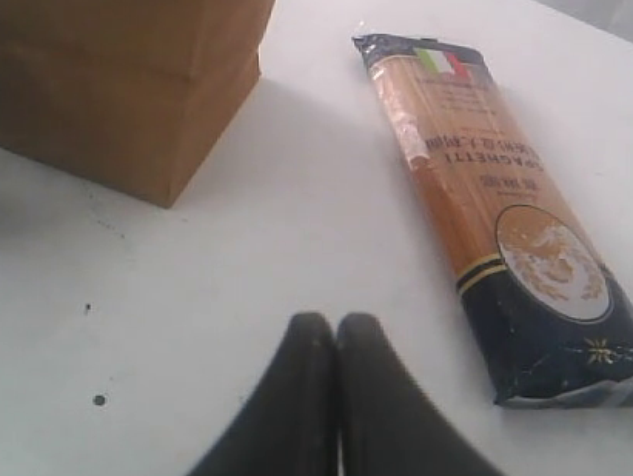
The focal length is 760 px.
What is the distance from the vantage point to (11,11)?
0.982 ft

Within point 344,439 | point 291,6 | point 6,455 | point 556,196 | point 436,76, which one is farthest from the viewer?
point 291,6

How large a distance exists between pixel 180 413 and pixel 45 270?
0.281ft

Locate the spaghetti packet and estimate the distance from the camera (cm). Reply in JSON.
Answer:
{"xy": [507, 205], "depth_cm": 38.6}

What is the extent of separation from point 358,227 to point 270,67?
148 millimetres

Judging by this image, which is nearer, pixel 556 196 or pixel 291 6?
pixel 556 196

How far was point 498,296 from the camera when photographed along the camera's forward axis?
1.125 ft

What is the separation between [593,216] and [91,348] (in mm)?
300

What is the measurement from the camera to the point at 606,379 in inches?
12.75

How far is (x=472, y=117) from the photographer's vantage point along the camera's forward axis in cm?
44.5

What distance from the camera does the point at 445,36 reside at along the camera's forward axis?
581 mm

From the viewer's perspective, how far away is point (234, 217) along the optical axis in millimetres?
369

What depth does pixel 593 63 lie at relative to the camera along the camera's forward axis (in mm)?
615

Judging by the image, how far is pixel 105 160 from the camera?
34.7 cm

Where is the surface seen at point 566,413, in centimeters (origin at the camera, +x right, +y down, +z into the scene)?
(10.7, 7.5, 33.6)

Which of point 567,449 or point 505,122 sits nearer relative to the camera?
point 567,449

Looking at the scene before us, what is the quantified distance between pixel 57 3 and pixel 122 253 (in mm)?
108

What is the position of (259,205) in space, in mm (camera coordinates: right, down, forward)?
(-29, -16, 380)
